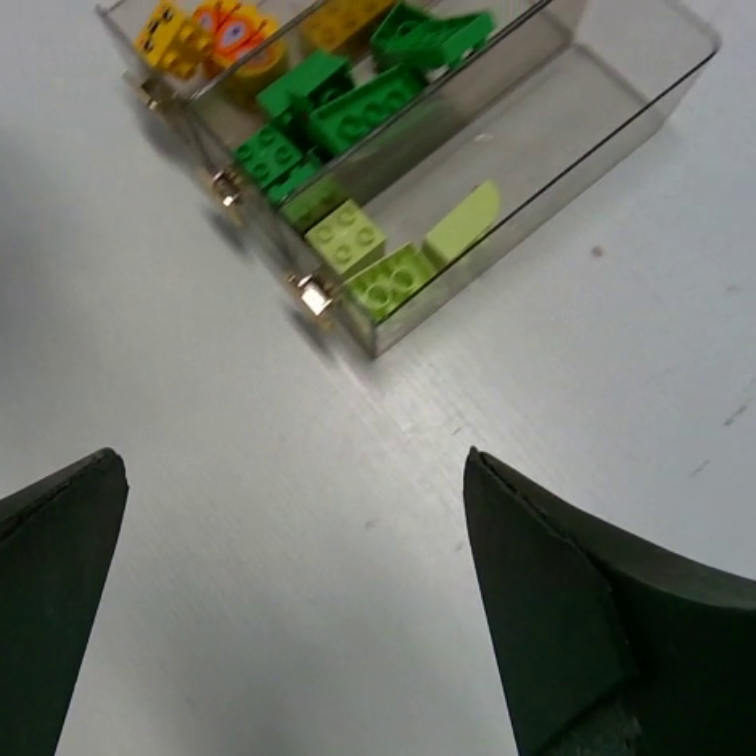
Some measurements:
How far across, left or right, is the glossy bright green brick @ (346, 119) from the jaws? In inches, please.
Answer:
Right by 0.7 in.
Estimate how much forward motion is left before the fingertips come level with the glossy bright green brick @ (346, 119). In inches, please.
Answer:
9.5 in.
Along the gripper's pointing direction, how far is the fingertip plane from the lego brick @ (465, 225)? In inches, please.
Answer:
7.6 in.
Side of the lego brick @ (465, 225) with respect to the end effector: left or right?
Answer:
Right.
